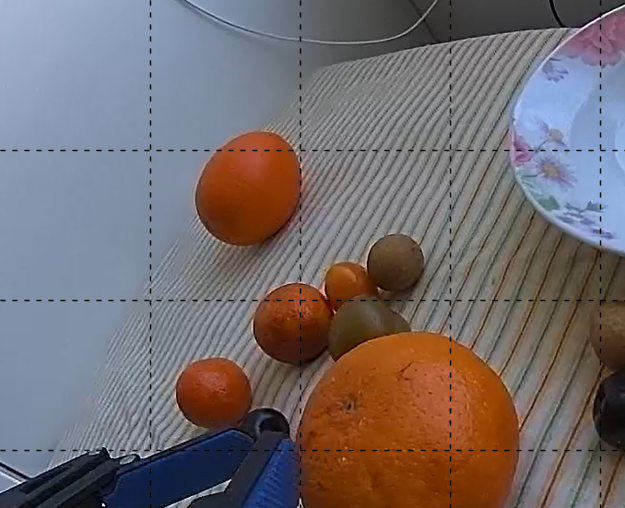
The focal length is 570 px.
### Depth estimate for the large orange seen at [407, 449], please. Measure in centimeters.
around 13.3 cm

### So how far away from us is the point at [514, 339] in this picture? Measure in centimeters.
around 20.0 cm

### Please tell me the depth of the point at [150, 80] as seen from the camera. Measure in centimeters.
around 45.5 cm

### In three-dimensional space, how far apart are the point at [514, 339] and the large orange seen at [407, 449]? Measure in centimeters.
around 8.7 cm

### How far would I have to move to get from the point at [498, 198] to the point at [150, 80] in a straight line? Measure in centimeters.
around 32.7 cm

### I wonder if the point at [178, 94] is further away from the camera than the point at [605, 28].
yep

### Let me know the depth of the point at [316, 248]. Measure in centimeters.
around 32.4 cm

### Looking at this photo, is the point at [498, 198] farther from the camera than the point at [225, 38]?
nope

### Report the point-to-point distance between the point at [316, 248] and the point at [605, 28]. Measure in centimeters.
around 19.5 cm

